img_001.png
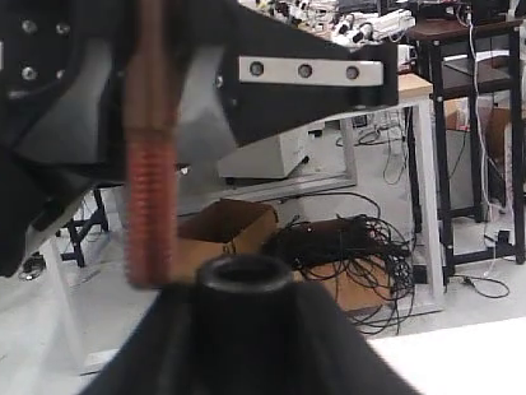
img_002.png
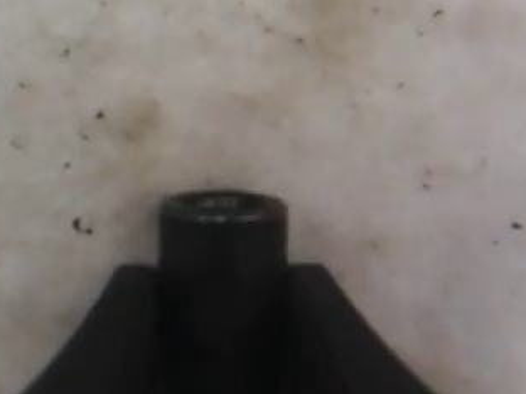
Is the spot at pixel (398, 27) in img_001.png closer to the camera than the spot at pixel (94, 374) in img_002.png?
No
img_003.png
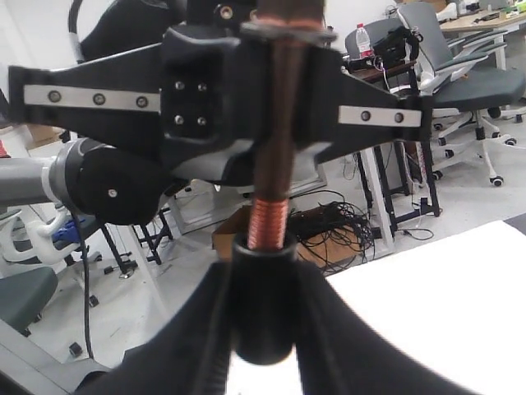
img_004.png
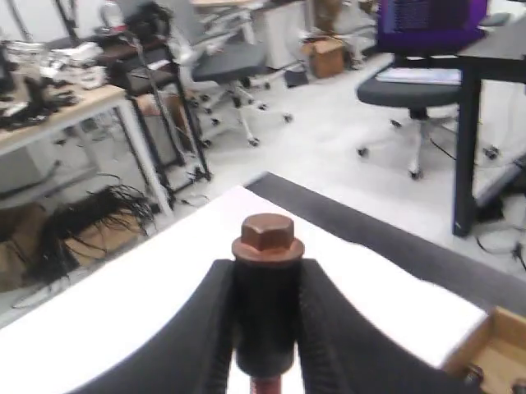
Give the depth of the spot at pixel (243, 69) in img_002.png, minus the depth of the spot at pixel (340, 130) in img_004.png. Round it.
-8 feet
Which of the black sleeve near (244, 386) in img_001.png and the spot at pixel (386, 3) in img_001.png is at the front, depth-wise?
The black sleeve near (244, 386) in img_001.png
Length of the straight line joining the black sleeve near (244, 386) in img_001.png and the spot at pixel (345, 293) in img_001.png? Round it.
About 6 feet
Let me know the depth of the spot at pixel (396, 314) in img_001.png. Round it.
About 7 feet
